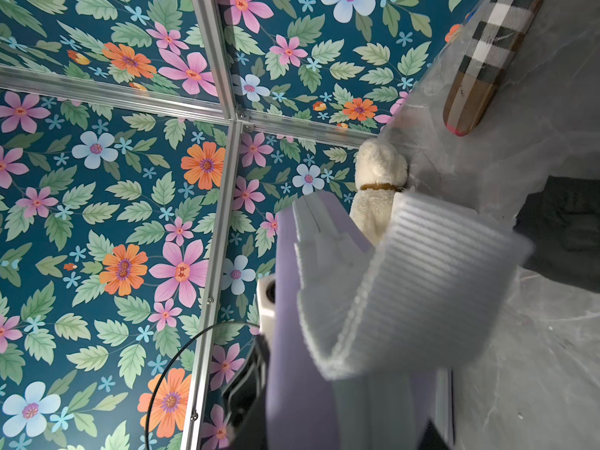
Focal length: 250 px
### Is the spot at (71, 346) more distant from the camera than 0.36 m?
yep

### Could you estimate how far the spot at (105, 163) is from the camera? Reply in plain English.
The camera is separated from the spot at (105, 163) by 0.635 m.

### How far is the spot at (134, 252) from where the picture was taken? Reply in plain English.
Relative to the camera, the spot at (134, 252) sits at a depth of 0.607 m.

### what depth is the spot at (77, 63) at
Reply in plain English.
From where the picture was taken, the spot at (77, 63) is about 0.590 m away.

